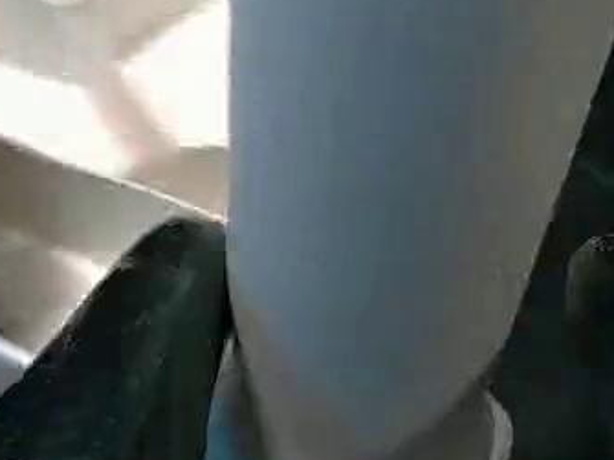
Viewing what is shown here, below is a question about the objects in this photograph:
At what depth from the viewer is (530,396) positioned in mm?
178

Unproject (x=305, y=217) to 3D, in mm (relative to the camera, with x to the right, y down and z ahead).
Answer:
(0, -1, 71)

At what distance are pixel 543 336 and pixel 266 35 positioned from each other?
152mm

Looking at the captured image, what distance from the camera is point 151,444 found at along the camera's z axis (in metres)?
0.065

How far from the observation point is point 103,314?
0.246ft

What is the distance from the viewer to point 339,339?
0.254ft

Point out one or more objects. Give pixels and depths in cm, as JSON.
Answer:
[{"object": "white leg", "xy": [427, 118], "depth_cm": 6.1}]

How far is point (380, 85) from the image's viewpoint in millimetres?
60

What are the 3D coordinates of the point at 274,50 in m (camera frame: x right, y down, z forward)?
(-0.003, -0.016, 0.064)

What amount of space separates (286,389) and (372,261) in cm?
2.3

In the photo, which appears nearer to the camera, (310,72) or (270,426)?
(310,72)

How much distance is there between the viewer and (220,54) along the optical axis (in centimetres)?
28.3

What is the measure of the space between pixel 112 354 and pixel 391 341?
0.090 ft

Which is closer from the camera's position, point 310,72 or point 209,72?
point 310,72

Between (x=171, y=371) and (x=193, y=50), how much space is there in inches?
9.12

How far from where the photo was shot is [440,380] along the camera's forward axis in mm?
81

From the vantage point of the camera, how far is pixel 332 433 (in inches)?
3.40

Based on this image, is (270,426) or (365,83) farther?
(270,426)
